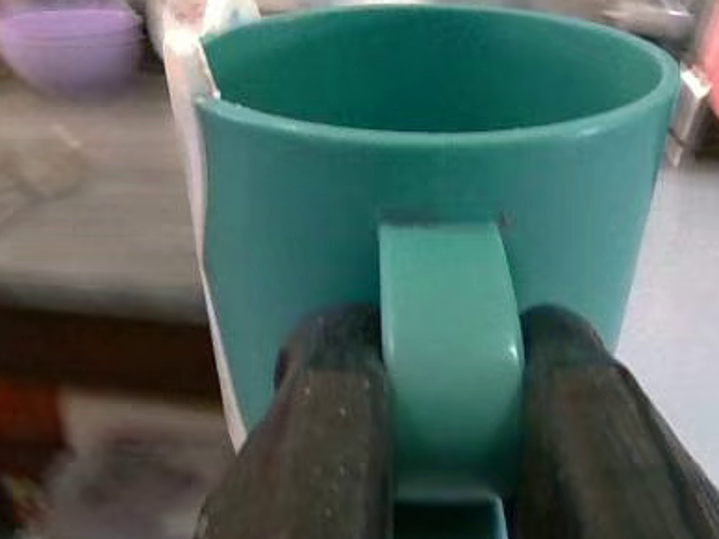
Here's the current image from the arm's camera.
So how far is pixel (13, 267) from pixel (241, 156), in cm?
35.2
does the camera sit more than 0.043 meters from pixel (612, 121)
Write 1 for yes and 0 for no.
1
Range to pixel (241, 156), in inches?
3.9
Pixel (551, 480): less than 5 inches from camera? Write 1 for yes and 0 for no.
1
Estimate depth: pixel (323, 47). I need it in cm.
16.2
